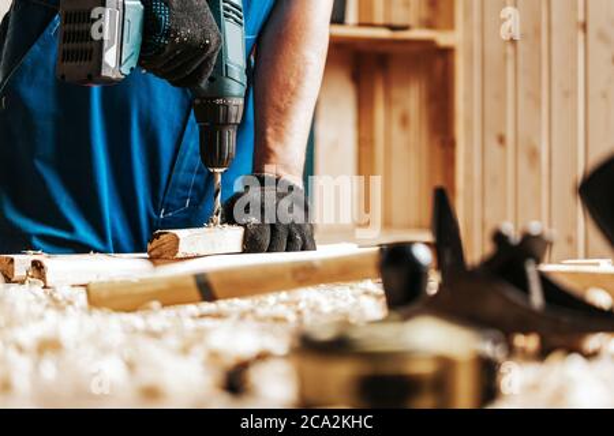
is the work glove at <272, 215> over 20 cm wide
=> no
Roughly how far is the drill bit at <217, 199> from the work glove at <272, 215> in the actual scene? Reply in plain English.
=> The distance of the drill bit at <217, 199> from the work glove at <272, 215> is about 9 cm.
the wooden plank at <235, 279>, width
Reply in plain English.
=> For the wooden plank at <235, 279>, the width is 4 cm.
What's the camera depth reading for the drill bit at <217, 199>? Reply in plain English.
=> The drill bit at <217, 199> lies at roughly 195 cm from the camera.
